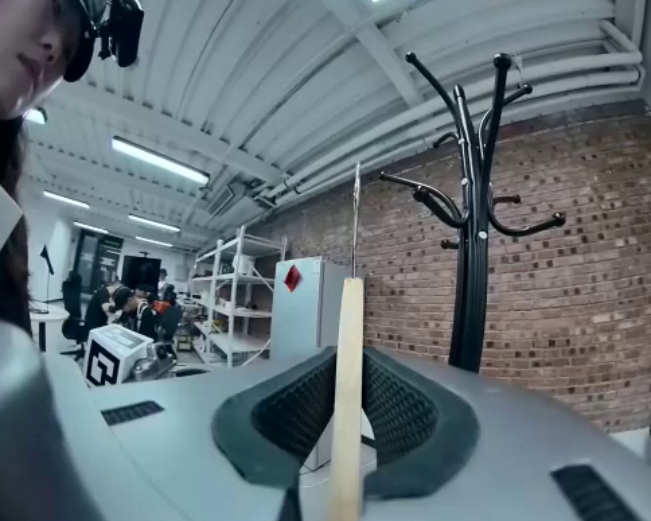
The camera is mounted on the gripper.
(1) Tell me if the coat rack at <474, 245> is farther away than the spot at pixel <293, 251>. Answer n/a if you can't see it.
Solution: No.
(2) Depth to the spot at pixel <423, 232>, please.
Solution: 1.39 m.
